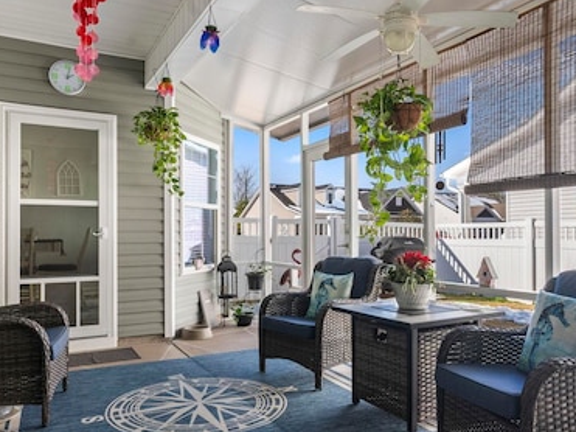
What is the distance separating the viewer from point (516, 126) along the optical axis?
3.07 m

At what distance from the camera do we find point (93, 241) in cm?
526

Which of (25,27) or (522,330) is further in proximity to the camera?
(25,27)

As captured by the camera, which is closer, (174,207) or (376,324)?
(376,324)

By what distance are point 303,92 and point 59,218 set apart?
2.70 m

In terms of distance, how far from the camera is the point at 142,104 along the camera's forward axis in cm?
551

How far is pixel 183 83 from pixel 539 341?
4.70 metres

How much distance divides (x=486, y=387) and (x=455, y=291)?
1.69m

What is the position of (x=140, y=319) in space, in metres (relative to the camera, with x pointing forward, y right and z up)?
(5.45, -1.54, -1.09)

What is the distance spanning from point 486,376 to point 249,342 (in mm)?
3280

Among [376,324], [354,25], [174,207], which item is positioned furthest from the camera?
[174,207]

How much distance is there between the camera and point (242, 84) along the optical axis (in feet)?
17.7

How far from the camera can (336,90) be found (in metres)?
5.01

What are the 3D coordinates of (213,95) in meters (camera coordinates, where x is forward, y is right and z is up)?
(6.04, -0.84, 1.36)

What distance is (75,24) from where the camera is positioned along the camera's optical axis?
4808 mm

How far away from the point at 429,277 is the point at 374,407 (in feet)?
3.01

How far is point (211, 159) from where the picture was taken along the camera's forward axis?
21.1ft

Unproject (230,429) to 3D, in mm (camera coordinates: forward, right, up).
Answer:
(2915, -326, -1224)

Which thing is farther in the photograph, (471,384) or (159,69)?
(159,69)

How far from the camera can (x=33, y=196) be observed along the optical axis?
200 inches

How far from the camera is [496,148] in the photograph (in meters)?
3.20

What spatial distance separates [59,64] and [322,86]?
2.49 meters

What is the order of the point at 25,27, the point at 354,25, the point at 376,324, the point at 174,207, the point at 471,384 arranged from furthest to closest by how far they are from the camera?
the point at 174,207
the point at 25,27
the point at 354,25
the point at 376,324
the point at 471,384
